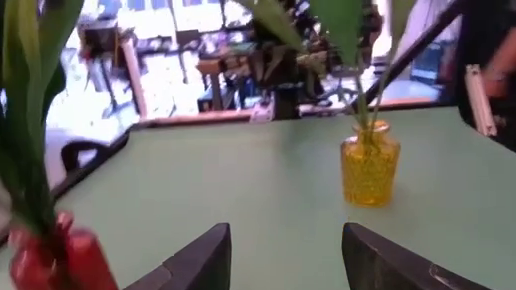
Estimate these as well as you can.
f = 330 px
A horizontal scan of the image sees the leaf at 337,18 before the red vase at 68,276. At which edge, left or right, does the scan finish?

left

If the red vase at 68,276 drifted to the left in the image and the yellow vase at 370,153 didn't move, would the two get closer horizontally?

no

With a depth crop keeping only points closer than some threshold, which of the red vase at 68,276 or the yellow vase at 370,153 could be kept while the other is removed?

the red vase

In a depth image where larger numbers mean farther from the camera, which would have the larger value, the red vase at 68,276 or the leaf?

the leaf

